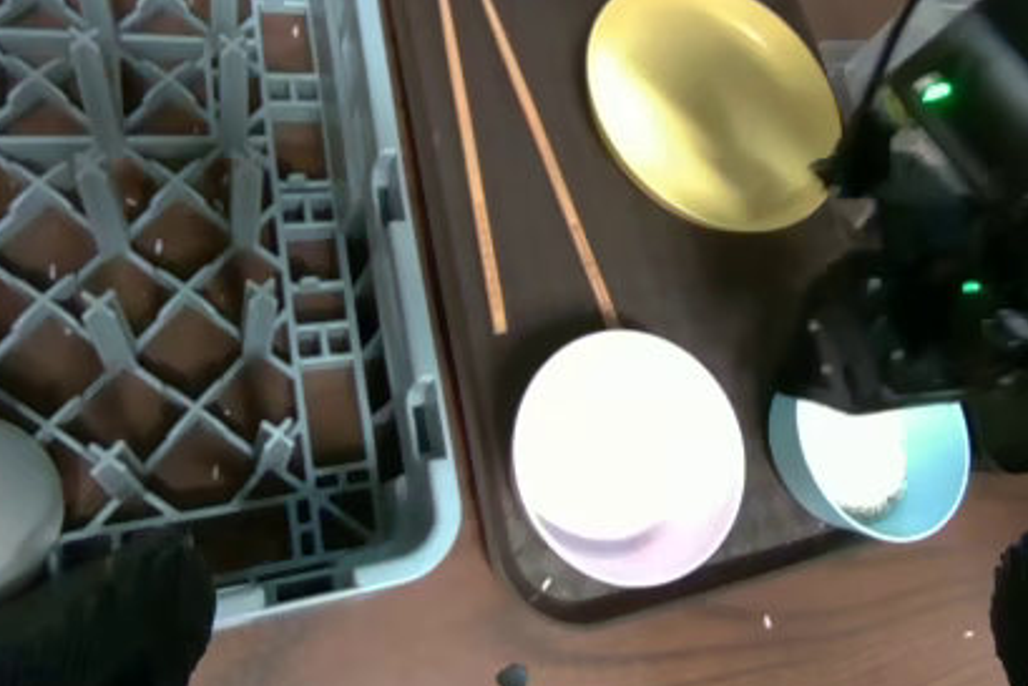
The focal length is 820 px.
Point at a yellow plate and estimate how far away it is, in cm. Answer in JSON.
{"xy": [705, 76], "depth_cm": 54.1}
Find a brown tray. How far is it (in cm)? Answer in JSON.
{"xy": [705, 285], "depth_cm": 49.2}
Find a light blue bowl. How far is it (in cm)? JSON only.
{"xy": [918, 513], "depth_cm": 46.2}
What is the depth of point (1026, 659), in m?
0.089
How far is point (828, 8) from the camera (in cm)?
62.6
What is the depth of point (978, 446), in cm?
50.0
